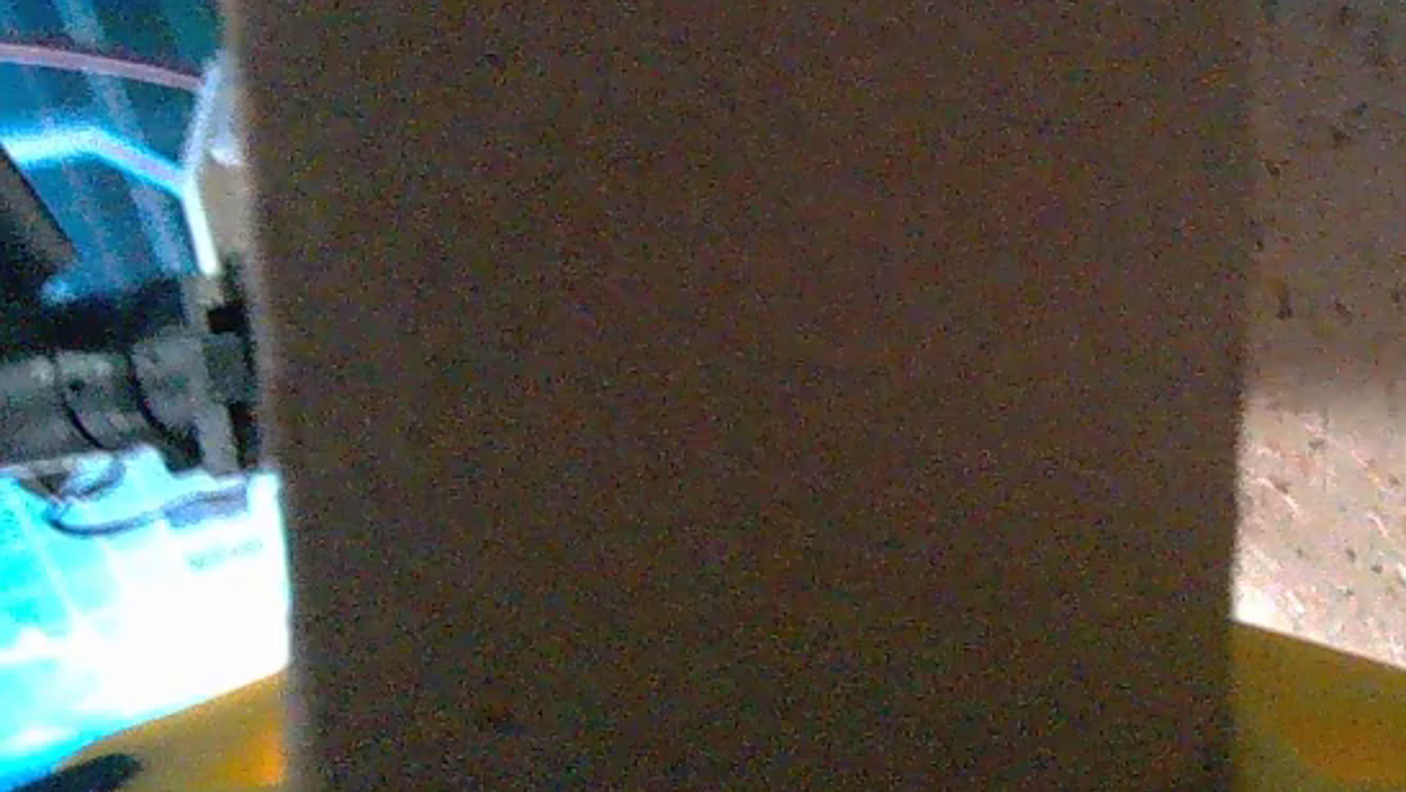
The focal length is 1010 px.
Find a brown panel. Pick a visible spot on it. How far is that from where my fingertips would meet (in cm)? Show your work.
Where the fingertips would meet: at (841, 646), depth: about 9.3 cm
Brown panel: at (746, 237), depth: about 5.2 cm
Forward = object depth - fingertip depth = 5.2 - 9.3 = -4.1 cm
Right of the fingertips: about -0.5 cm
Down from the fingertips: about -3.6 cm
Straight-line distance = sqrt(forward^2 + right^2 + down^2) = sqrt((-4.1)^2 + (-0.5)^2 + (-3.6)^2) = 5.5 cm
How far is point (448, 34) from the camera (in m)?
0.049
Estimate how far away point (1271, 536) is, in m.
0.129
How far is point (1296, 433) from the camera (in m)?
0.121
